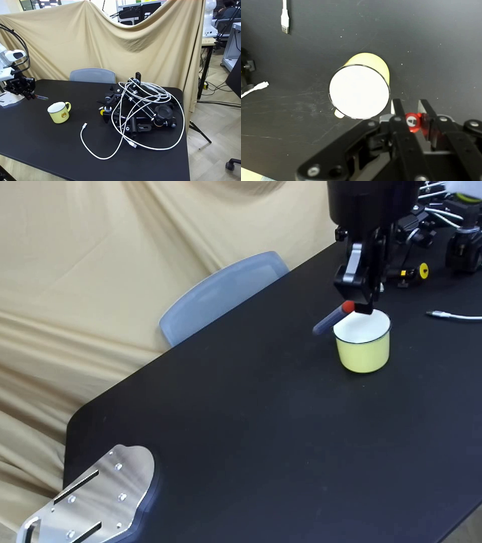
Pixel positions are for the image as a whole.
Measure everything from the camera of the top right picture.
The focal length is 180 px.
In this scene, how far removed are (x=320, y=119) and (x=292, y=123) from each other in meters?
0.08

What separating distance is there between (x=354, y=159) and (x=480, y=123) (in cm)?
8.4

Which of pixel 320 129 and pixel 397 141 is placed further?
pixel 320 129

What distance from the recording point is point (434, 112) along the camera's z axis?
0.14m

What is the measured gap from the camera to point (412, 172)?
7.1 centimetres

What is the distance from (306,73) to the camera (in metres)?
0.39

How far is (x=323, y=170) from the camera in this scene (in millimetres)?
84

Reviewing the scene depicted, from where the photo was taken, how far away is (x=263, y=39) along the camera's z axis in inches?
14.67

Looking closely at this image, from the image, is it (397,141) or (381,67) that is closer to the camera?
(397,141)

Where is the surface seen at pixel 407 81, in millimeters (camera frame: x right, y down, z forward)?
(91, -18, 358)

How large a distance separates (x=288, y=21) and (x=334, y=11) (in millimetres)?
86

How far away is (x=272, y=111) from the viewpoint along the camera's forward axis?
0.46m

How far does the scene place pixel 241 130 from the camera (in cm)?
50.5

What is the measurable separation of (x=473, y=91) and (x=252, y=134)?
53.7cm

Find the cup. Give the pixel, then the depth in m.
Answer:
(359, 91), 0.285 m

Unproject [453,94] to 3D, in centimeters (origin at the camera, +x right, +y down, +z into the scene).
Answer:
(18.3, 0.8, 35.2)

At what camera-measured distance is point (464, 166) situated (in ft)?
0.24

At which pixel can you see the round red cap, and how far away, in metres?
(412, 121), 0.154 metres

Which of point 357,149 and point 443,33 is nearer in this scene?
point 357,149
